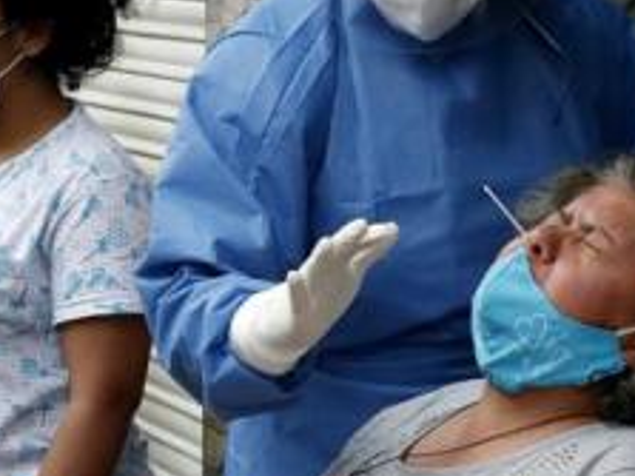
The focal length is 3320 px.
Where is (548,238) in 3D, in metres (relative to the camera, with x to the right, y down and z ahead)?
(0.22, 0.00, 3.21)

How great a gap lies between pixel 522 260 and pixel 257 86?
41 centimetres

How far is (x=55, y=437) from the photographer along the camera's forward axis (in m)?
4.24

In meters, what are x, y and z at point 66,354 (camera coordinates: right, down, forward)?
(-0.32, 0.15, 4.25)

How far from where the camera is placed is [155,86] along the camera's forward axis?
17.4 ft

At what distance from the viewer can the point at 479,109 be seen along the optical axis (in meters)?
3.47

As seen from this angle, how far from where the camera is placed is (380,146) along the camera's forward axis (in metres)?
3.46

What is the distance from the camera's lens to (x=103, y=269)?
4.21 m

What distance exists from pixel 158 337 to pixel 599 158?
50 cm

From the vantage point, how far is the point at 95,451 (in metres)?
4.21

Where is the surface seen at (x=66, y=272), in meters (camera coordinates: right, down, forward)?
(-0.32, 0.04, 4.22)

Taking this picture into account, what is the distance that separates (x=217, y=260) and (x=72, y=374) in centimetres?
85

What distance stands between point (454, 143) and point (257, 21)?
27 cm

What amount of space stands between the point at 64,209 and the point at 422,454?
3.50ft

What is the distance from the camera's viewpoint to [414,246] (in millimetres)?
3445

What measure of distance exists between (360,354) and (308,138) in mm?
239

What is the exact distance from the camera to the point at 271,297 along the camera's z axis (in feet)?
10.5

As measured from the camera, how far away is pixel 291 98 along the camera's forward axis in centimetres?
346
